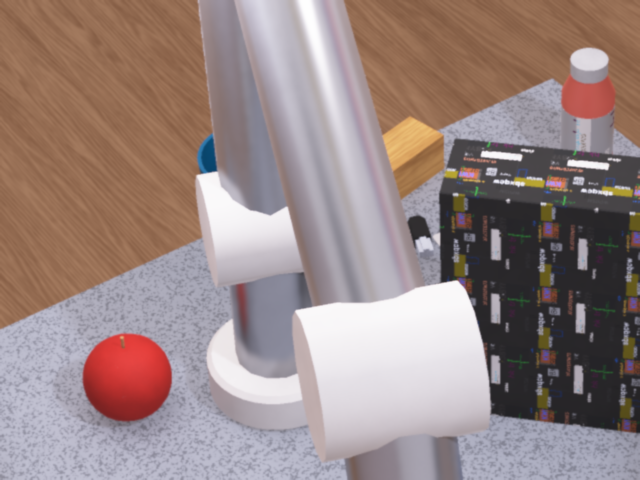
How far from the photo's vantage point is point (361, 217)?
128.0 centimetres

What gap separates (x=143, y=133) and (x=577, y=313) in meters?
1.892

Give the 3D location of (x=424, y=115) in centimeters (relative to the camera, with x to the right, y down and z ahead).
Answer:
(15.3, -18.2, 353.0)

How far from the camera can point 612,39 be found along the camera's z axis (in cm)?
364.7

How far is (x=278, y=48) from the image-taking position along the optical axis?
4.416ft

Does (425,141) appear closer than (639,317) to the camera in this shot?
No

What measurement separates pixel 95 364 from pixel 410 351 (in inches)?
22.89

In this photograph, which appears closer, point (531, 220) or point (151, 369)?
point (531, 220)

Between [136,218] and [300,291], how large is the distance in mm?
1673

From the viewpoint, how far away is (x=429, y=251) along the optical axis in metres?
1.914

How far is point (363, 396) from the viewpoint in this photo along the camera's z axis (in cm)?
122.3

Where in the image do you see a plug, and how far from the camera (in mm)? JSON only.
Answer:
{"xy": [421, 236], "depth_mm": 1922}

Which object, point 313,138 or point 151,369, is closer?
point 313,138

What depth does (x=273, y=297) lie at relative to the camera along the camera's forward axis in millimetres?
1723

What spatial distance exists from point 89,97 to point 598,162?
2.008 metres

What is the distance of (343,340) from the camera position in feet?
4.030

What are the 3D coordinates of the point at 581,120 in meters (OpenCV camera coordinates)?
(0.211, -0.096, 1.944)

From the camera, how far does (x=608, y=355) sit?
1.720m
